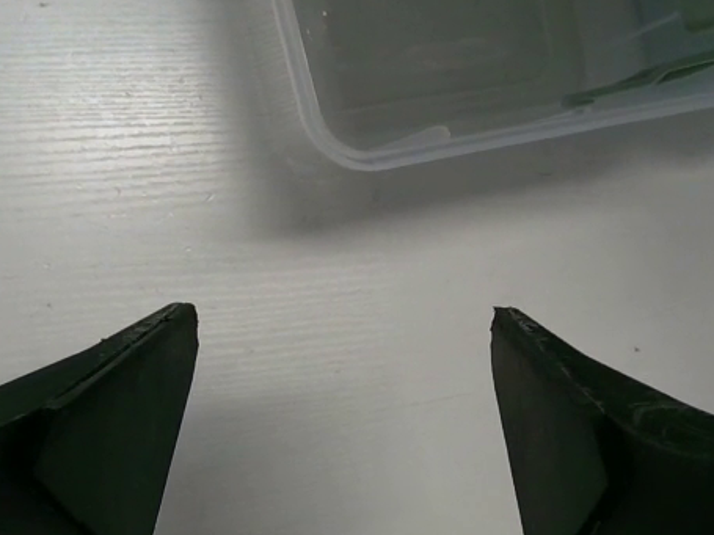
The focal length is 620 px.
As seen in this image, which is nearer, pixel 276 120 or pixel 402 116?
pixel 276 120

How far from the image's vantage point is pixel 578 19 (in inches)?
13.76

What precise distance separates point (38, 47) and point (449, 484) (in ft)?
0.950

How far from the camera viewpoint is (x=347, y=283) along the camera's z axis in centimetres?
31.0

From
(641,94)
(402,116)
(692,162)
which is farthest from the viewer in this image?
(692,162)

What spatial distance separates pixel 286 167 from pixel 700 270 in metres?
0.269

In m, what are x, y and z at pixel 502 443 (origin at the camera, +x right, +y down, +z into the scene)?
(0.080, 0.096, 0.340)

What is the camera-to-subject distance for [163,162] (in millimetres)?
282

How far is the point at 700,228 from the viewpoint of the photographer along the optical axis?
382 millimetres

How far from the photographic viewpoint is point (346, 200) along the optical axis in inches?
12.18

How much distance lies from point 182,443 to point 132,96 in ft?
0.526

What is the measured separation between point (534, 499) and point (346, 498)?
214mm

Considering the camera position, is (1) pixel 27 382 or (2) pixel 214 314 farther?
(2) pixel 214 314

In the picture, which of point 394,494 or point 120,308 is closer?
point 120,308

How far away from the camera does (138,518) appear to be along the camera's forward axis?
0.117m

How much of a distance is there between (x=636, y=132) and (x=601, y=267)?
85mm

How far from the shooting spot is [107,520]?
102 mm

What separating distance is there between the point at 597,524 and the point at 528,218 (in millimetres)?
274

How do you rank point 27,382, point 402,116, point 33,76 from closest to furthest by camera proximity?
point 27,382, point 33,76, point 402,116

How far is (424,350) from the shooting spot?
0.324m

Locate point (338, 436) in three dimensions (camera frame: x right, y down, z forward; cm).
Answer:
(-0.9, 8.4, 31.0)

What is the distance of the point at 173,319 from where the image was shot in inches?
5.30

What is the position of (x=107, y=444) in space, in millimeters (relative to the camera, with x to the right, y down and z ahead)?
(-41, 29, 102)
